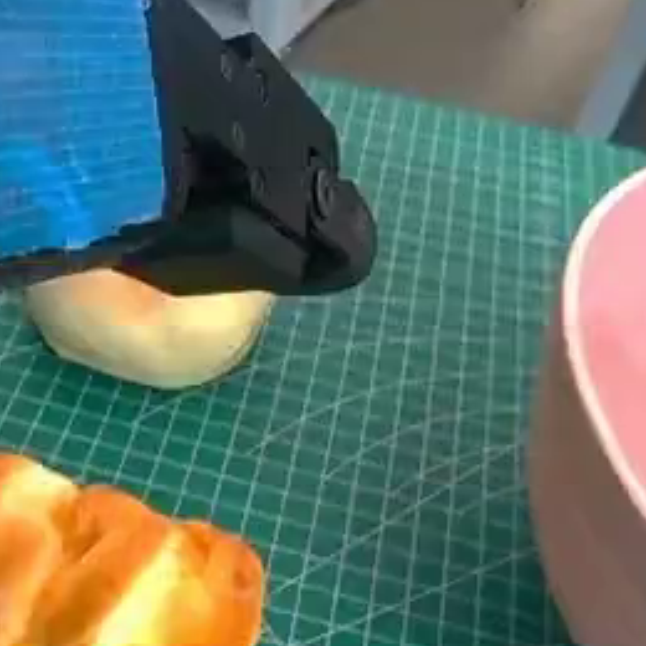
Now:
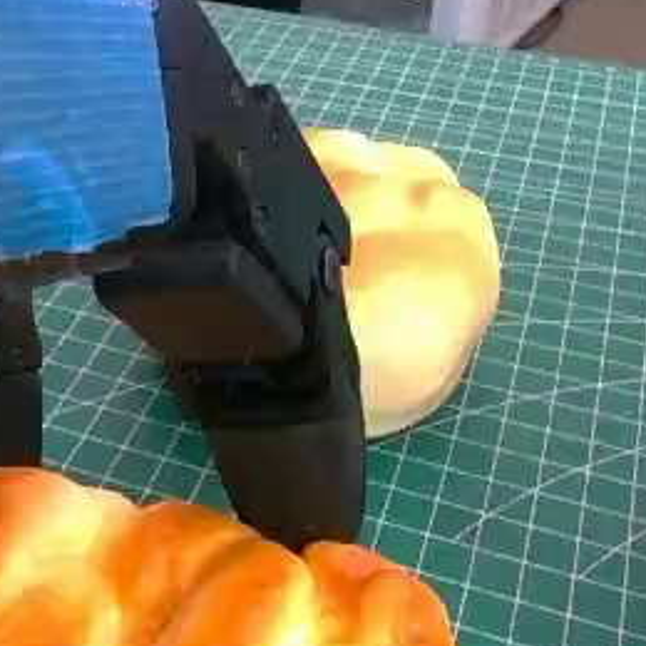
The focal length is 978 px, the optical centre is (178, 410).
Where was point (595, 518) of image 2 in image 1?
[339, 438]
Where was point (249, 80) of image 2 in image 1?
hidden
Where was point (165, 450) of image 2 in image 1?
[45, 395]
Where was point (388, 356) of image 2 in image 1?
[202, 330]
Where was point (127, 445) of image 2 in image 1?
[17, 392]
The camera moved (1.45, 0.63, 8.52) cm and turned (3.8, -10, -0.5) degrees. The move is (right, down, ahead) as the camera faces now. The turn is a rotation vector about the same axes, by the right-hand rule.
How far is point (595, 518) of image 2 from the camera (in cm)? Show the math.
In image 1: (339, 438)
Lens distortion: small
Without the rotation = (339, 438) rotated by (-3.8, 10, 0.5) degrees = (522, 508)
Shift in x = 522 − 595 = -73 px
Pixels from centre = 522 − 178 = 344 px
Depth = (focal length × move right − pixels from centre × move ahead) / shift = (978 × 1.45 − 344 × 8.52) / (-73) = (1418.1 − 2930.88) / (-73) = -1512.78 / (-73) = 20.7 cm
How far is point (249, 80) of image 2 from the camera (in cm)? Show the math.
In image 1: hidden, so can't triangulate
Estimated depth ≈ 33.2 cm
